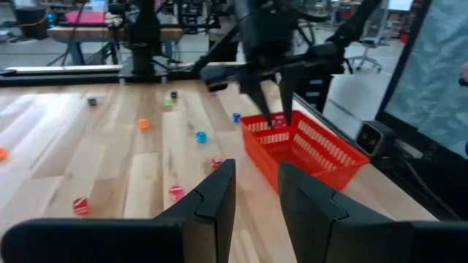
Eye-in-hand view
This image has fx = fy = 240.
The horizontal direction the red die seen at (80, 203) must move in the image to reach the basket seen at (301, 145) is right.
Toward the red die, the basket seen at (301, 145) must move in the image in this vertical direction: down.
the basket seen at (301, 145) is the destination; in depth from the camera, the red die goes farther
